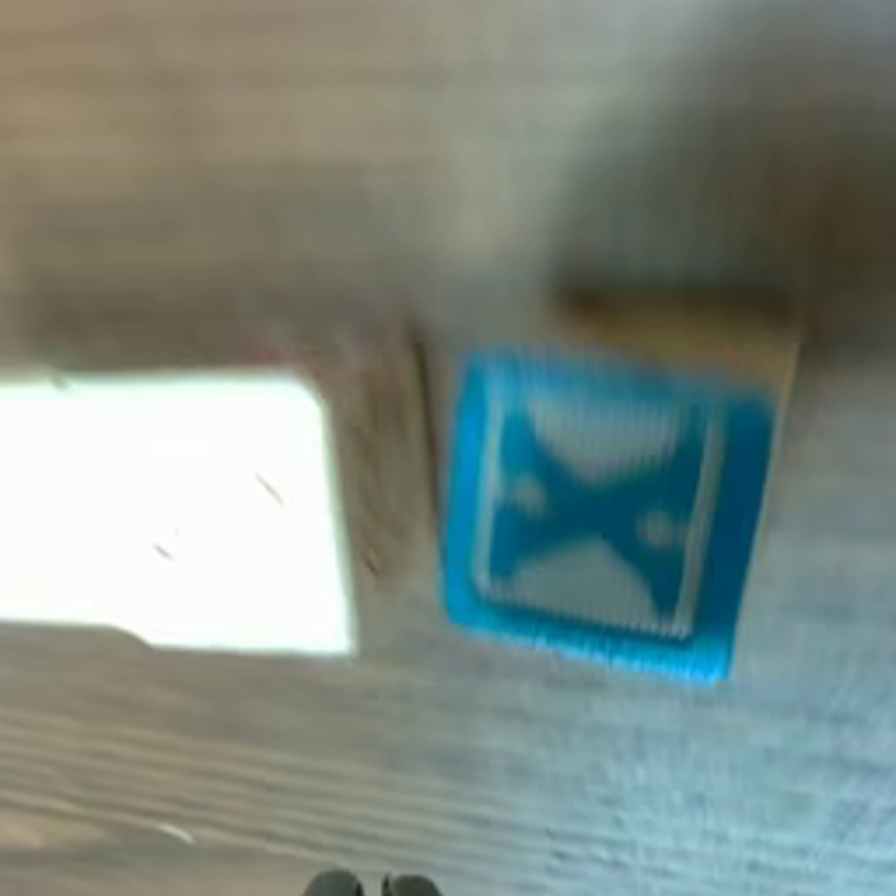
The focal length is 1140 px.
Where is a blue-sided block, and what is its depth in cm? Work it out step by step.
Pixel: (607, 477)
Edge pixels: (448, 485), (754, 538)
Apparent span = √((754 - 448)² + (538 - 485)²) = 311 px
Real span ≈ 3.0 cm
Distance from the camera = focal length · real span / apparent span = 1140 · 3.0 / 311 = 11.0 cm
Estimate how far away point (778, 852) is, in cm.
14.8
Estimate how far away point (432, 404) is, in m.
0.146
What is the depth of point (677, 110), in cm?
12.5
